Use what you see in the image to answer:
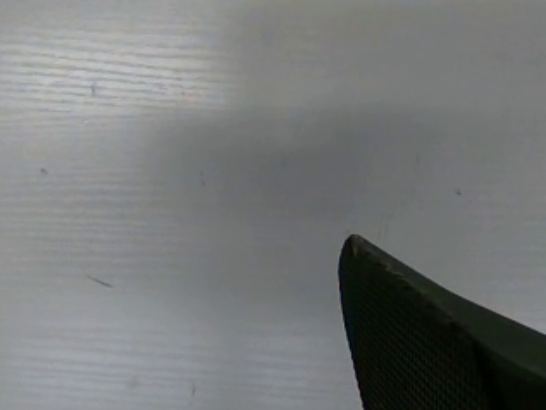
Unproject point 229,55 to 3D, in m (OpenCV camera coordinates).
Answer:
(-0.019, -0.065, 0.294)

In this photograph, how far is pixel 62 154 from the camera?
29.8 centimetres

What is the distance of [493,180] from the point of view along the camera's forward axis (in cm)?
31.0

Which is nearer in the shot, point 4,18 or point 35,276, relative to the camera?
point 4,18

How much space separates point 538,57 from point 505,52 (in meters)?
0.014

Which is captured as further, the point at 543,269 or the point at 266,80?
the point at 543,269

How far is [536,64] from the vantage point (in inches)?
11.86

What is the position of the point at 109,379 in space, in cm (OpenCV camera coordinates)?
(-7.8, 8.4, 32.0)

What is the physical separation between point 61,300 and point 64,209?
0.145ft

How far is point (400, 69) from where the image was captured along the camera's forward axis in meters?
0.299

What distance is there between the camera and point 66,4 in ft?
0.937

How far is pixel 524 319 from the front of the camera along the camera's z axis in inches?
12.71

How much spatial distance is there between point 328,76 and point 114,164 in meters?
0.102

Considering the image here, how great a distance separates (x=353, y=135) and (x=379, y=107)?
0.016m

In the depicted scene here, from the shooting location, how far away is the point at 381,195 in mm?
309

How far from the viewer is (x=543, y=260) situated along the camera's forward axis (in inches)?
12.51

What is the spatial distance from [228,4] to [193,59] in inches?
1.10

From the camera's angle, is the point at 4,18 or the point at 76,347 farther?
the point at 76,347

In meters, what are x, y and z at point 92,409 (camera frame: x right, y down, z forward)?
(-0.087, 0.099, 0.323)

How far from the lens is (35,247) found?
30.6 cm

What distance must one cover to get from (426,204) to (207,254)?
99 mm
